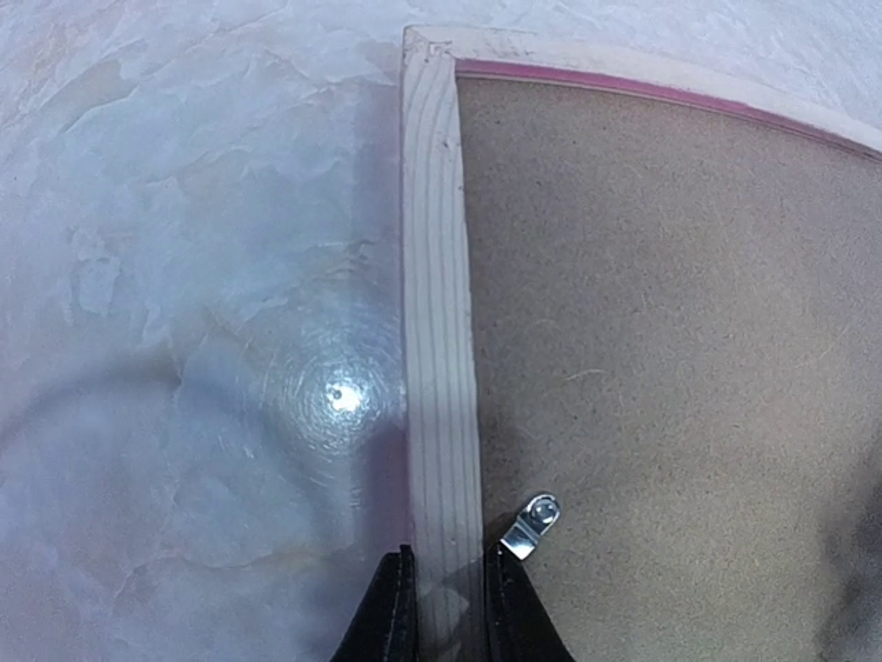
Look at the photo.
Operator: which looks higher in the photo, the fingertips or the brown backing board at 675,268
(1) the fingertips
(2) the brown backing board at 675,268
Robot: 2
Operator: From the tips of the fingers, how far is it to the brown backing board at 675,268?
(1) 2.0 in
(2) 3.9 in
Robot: 2
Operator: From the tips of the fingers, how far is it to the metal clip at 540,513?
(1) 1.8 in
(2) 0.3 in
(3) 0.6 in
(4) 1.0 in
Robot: 4
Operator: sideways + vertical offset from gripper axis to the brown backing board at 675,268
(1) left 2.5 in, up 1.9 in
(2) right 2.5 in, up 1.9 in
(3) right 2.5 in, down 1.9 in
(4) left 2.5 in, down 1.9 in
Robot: 2
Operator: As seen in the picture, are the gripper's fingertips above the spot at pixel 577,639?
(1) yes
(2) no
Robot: 1
